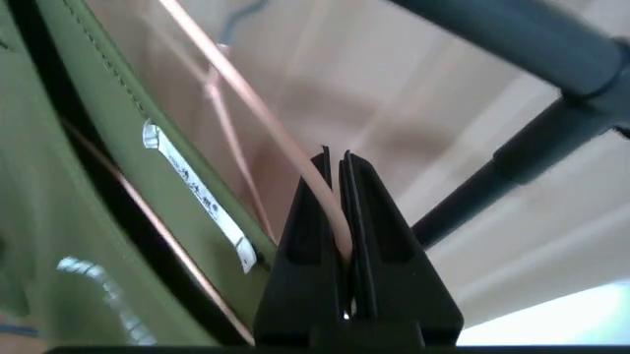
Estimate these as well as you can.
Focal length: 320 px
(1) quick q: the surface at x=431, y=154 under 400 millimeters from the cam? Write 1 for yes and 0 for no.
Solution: 0
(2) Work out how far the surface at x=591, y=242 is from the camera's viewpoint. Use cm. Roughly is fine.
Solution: 68 centimeters.
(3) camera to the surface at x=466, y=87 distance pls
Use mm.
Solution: 427 millimeters.
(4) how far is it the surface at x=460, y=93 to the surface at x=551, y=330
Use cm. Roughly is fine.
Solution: 77 centimeters.
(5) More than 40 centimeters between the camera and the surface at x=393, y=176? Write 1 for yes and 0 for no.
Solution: 1
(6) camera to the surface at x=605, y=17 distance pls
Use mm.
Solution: 355 millimeters.
